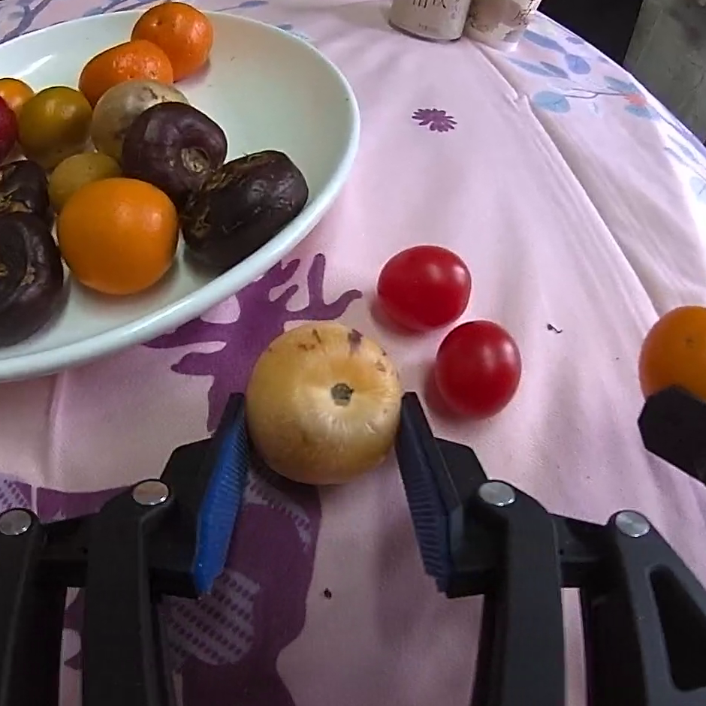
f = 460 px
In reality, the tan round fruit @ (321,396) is 4 centimeters wide.
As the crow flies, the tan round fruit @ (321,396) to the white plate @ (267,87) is 18 centimeters.
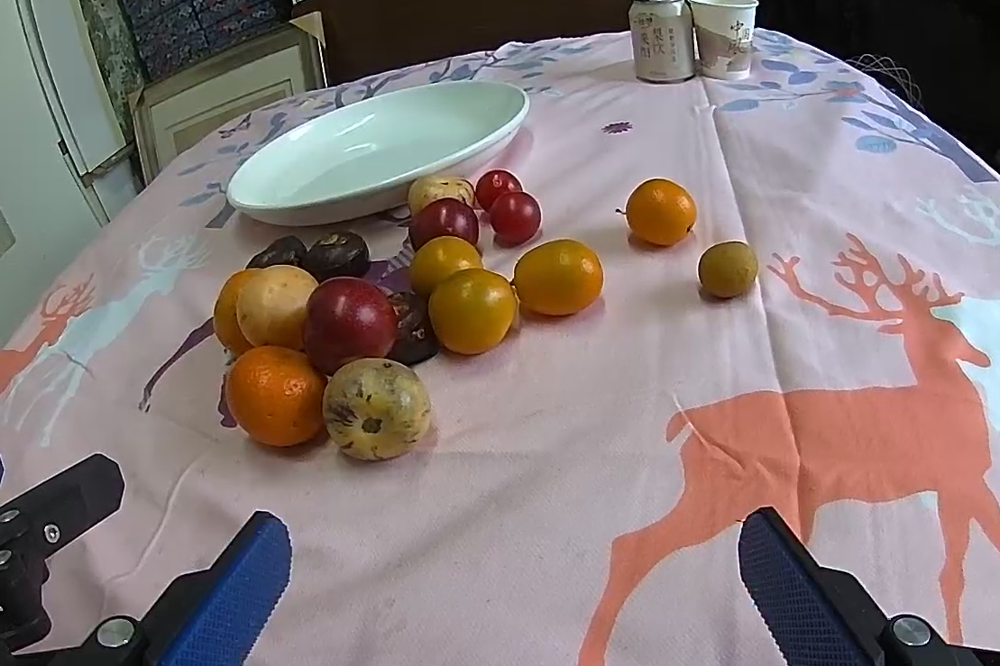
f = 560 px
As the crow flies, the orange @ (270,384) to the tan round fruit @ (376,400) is 5 centimeters.
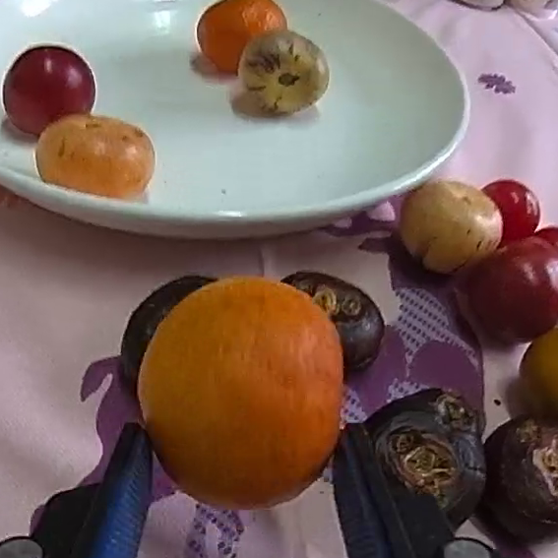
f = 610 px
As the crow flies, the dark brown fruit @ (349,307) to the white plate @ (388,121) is 13 centimeters.
